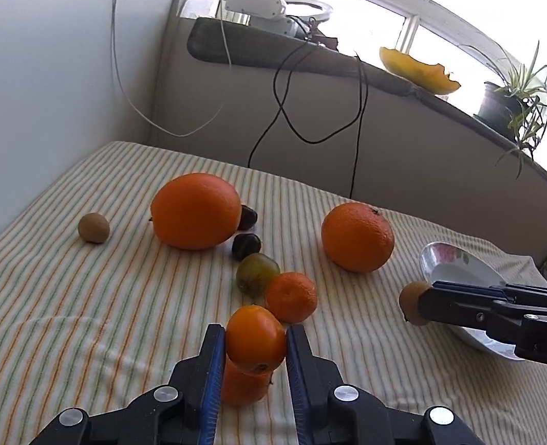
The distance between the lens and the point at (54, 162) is 278 mm.
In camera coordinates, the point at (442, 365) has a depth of 224 mm.
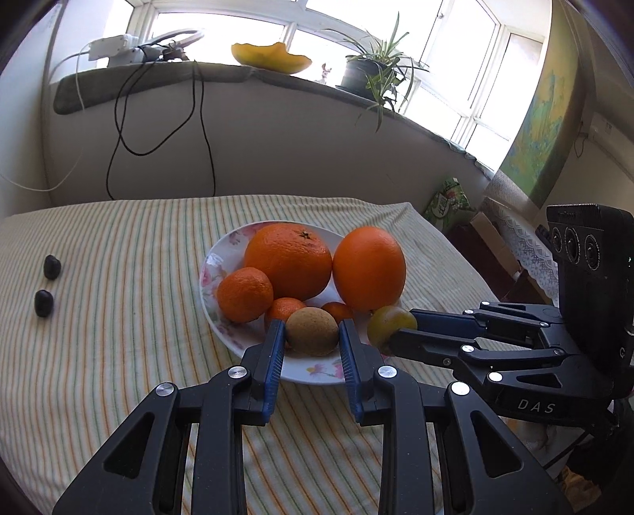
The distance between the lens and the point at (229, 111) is 387 mm.
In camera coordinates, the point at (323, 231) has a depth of 270 mm.
